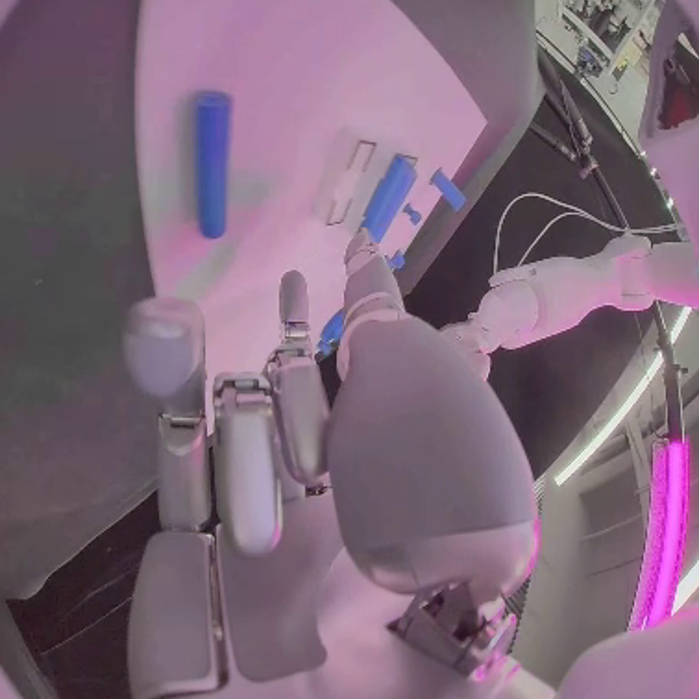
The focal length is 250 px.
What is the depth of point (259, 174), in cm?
10.9
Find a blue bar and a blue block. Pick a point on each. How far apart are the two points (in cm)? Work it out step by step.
Blue bar: at (211, 161), depth ≈ 7.3 cm
Blue block: at (387, 195), depth ≈ 16.8 cm
Offset in the image plane ≈ 8.6 cm
Depth offset = 16.8 − 7.3 = 9.5 cm
Distance = √(offset in the image plane² + depth offset²) = √(8.6² + 9.5²) = 12.8 cm
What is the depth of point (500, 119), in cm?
28.7
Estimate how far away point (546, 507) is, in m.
1.457
